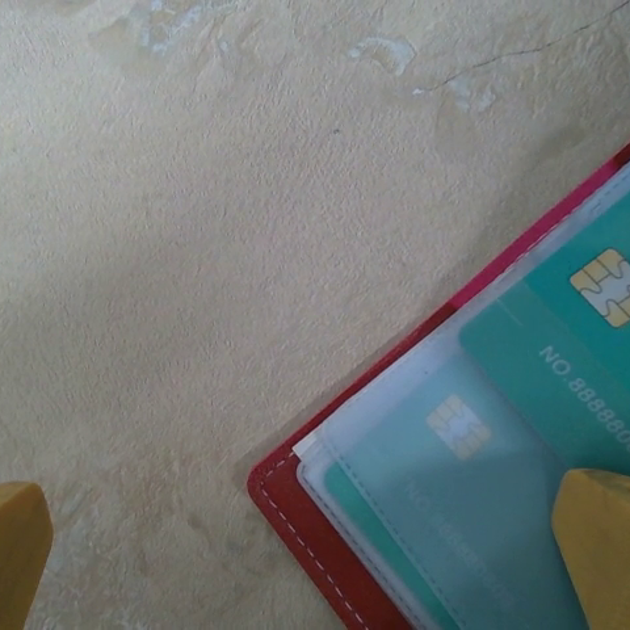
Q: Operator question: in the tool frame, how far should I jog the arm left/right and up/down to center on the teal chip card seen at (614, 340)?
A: 58 millimeters to the right, then 27 millimeters up
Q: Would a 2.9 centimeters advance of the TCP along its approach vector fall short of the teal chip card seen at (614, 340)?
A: no
